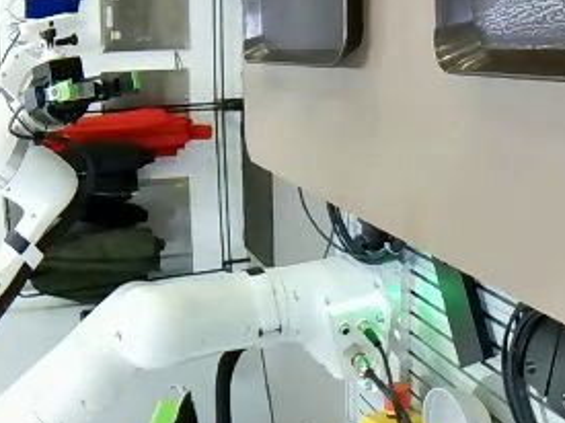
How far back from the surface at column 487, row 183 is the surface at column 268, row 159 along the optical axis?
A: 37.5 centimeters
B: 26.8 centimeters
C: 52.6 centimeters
C
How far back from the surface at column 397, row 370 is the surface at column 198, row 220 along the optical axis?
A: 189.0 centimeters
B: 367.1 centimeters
B
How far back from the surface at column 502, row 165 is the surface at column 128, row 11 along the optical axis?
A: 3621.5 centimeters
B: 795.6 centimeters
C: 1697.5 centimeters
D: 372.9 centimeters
D
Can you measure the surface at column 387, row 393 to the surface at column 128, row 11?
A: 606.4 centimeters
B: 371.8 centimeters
B
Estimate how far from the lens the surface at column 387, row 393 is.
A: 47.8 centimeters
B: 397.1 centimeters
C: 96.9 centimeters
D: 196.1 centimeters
C
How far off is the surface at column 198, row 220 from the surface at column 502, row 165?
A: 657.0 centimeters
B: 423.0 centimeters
B
